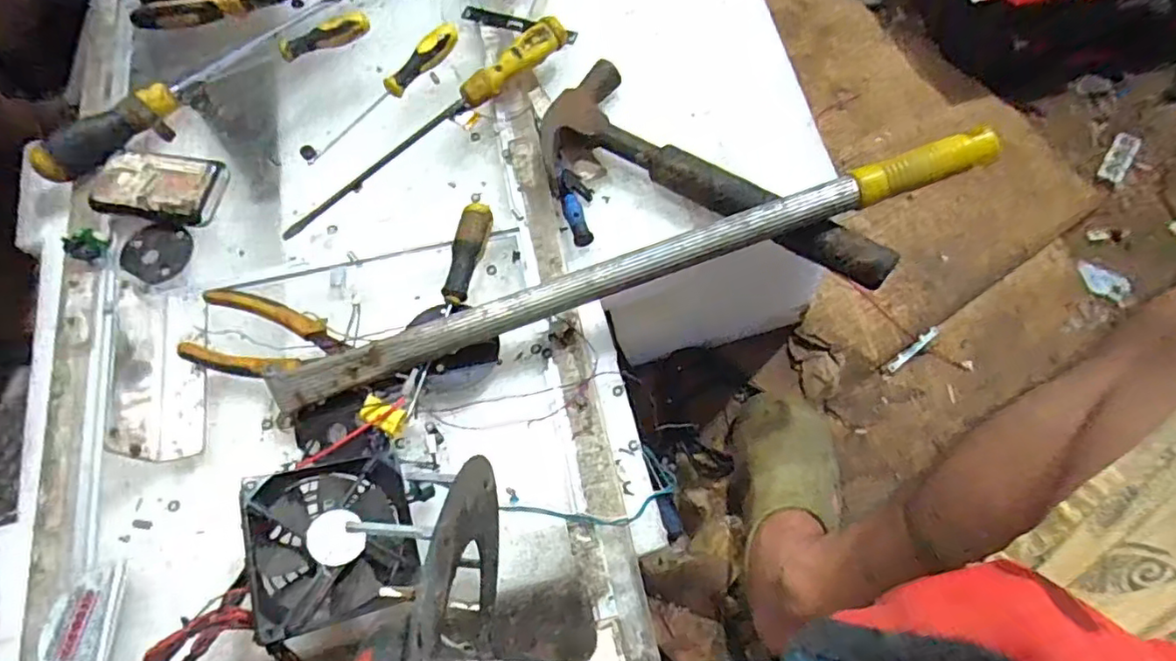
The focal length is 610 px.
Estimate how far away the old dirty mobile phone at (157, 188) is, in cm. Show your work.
Opposite edges: (90, 179), (222, 195)
Real size parallel to the image plane ≈ 11.0 cm
Apparent size = √((222 - 90)² + (195 - 179)²) = 133 px
Depth = focal length · real size / apparent size = 610 · 11.0 / 133 = 50.5 cm
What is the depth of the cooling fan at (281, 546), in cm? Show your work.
Opposite edges: (246, 573), (416, 541)
Real size parallel to the image plane ≈ 10.7 cm
Apparent size = √((416 - 246)² + (573 - 541)²) = 173 px
Depth = focal length · real size / apparent size = 610 · 10.7 / 173 = 37.7 cm
